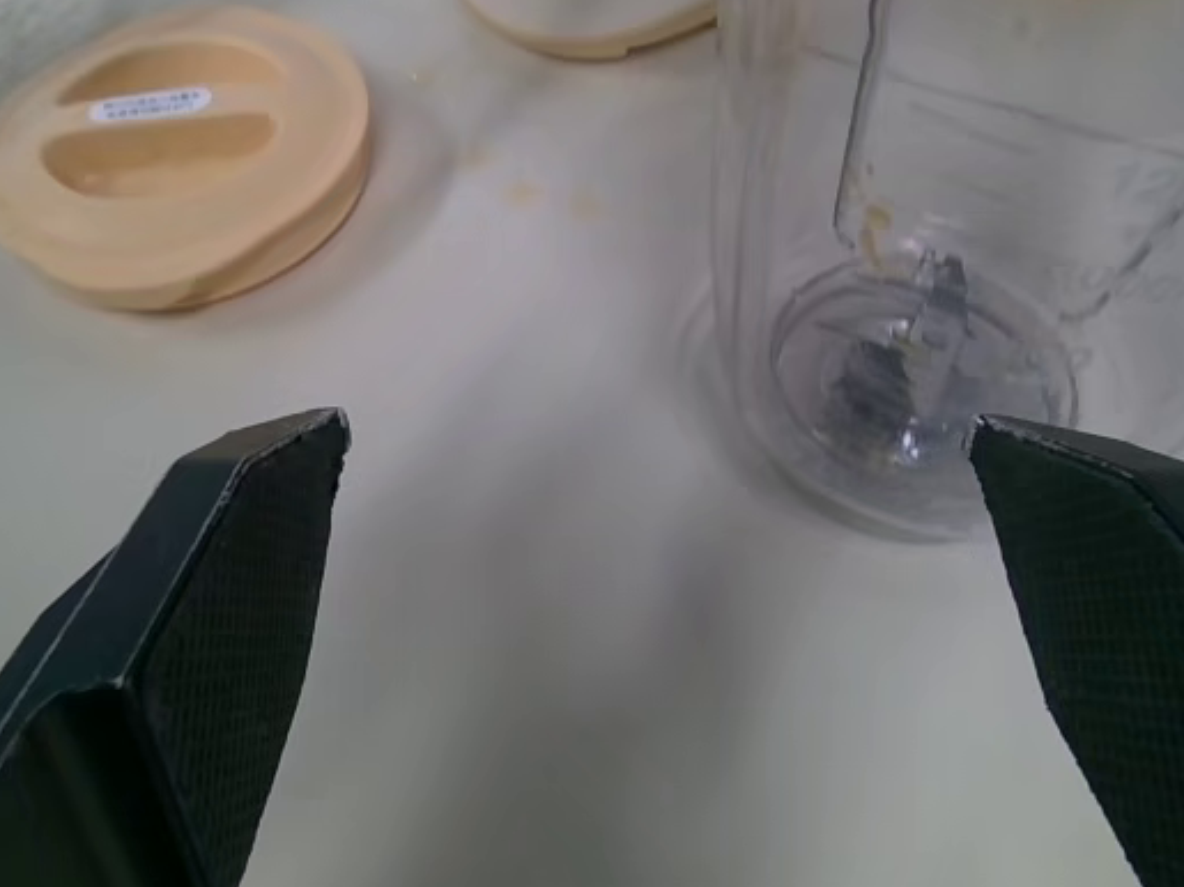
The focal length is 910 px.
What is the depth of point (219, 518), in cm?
7.0
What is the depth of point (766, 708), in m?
0.18
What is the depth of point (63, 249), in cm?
25.3
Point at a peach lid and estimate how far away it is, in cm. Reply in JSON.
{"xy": [187, 157], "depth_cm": 28.3}
